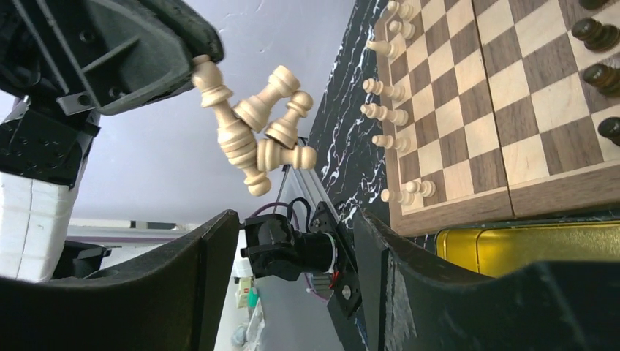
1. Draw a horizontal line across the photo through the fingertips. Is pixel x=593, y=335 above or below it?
Below
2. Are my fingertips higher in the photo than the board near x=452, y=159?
No
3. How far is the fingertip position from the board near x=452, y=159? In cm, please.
Roughly 19.6 centimeters
